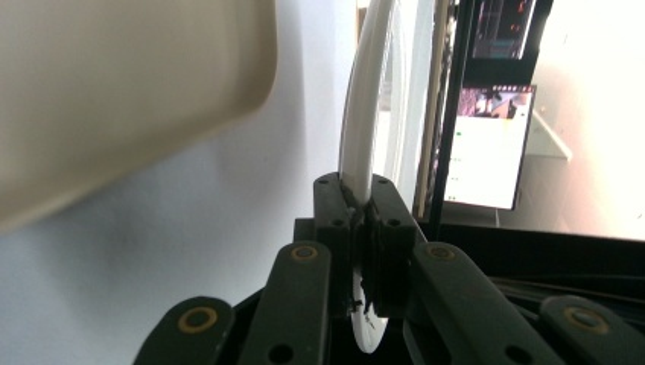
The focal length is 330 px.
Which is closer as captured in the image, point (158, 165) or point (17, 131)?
point (17, 131)

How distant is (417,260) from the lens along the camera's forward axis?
7.2 centimetres

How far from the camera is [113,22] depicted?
0.341ft

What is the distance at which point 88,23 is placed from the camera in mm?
98

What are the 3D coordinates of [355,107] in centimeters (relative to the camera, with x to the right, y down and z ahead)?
(1.0, -2.2, 9.6)

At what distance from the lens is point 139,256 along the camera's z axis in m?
0.126

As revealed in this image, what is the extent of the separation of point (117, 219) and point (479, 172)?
229.4cm

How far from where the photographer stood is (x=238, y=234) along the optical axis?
183 mm

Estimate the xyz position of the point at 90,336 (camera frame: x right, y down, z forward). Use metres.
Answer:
(-0.079, 0.053, 0.112)

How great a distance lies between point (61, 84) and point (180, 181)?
0.185 ft

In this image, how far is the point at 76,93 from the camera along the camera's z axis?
97 mm

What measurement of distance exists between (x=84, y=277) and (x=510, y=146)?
233.2 centimetres

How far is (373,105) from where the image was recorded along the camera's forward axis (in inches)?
3.75

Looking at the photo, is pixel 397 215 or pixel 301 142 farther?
pixel 301 142

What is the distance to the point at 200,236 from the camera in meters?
0.156

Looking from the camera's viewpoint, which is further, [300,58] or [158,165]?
[300,58]

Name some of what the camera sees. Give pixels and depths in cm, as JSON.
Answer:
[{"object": "plate", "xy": [365, 130], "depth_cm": 9.6}, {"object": "monitor", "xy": [487, 143], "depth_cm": 207.2}]

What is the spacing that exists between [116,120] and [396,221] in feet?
0.315
